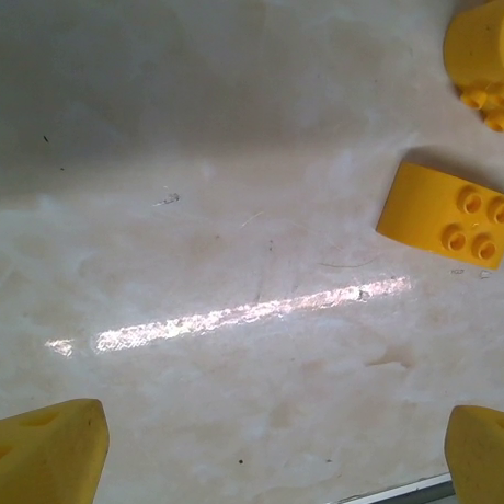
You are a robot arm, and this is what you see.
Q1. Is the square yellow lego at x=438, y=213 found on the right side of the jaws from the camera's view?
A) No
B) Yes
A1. B

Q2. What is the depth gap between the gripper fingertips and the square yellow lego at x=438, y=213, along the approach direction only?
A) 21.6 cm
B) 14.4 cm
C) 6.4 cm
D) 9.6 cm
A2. D

